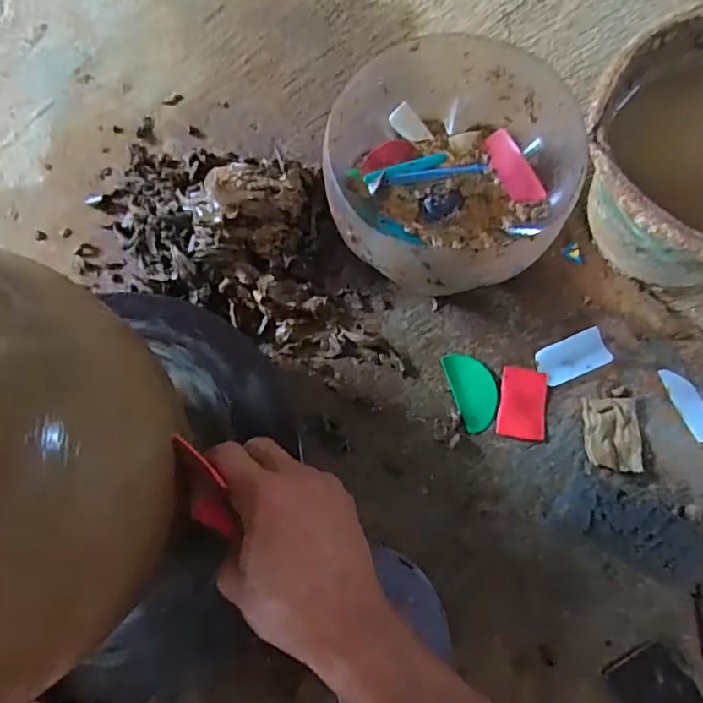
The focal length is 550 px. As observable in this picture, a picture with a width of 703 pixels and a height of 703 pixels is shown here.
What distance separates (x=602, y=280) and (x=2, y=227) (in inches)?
26.85

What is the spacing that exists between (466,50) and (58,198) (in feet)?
1.603

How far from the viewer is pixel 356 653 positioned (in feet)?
0.921

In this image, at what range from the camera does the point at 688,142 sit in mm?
567

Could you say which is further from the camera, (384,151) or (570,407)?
(384,151)

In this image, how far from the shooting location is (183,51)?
0.703 metres

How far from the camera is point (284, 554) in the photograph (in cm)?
29.2

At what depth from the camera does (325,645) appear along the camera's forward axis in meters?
0.282

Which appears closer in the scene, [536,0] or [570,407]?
[570,407]

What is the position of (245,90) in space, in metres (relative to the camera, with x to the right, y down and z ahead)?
(-0.132, -0.324, 0.686)

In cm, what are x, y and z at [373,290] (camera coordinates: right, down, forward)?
(2.5, -6.8, 61.2)

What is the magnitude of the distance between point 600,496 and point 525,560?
99 mm

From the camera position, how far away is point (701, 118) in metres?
0.562

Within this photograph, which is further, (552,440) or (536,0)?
(536,0)

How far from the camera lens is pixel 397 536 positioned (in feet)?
1.779

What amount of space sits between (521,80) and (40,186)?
560mm

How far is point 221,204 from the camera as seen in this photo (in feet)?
1.827

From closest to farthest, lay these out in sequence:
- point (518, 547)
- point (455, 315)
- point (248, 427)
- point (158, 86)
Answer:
point (248, 427) < point (518, 547) < point (455, 315) < point (158, 86)

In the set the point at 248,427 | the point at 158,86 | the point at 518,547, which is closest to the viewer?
the point at 248,427

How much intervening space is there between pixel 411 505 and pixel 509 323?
22.1 centimetres

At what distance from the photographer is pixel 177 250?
0.583m

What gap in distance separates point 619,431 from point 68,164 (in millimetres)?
692

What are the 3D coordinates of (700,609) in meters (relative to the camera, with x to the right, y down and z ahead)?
(0.323, 0.239, 0.512)
